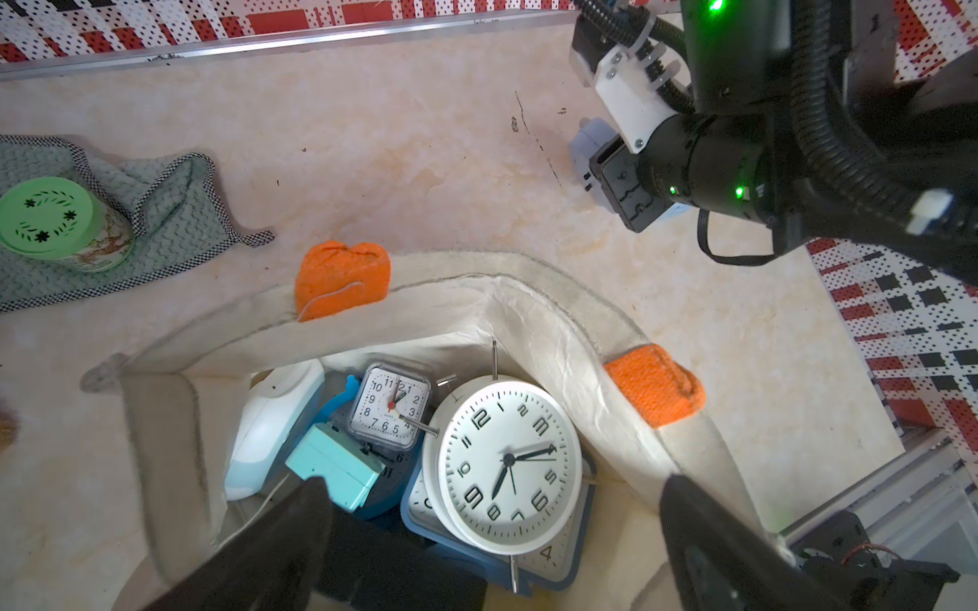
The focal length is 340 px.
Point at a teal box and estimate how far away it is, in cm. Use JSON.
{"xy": [327, 454], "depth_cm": 25.4}
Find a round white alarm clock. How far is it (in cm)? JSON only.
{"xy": [500, 463], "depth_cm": 24.1}
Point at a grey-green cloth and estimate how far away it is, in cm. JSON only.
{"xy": [164, 194], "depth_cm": 34.9}
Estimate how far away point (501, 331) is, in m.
0.25
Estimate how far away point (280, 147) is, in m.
0.40
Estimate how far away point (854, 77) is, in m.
0.14
